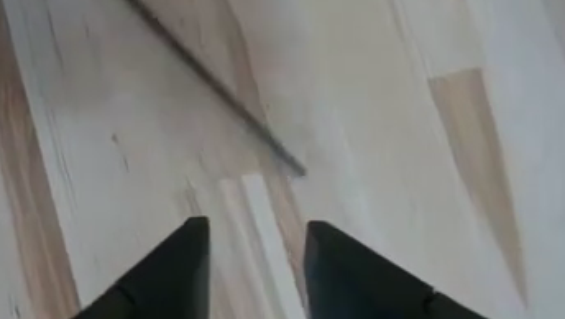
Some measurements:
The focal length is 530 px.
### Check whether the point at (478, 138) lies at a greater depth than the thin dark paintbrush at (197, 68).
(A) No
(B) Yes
(B) Yes

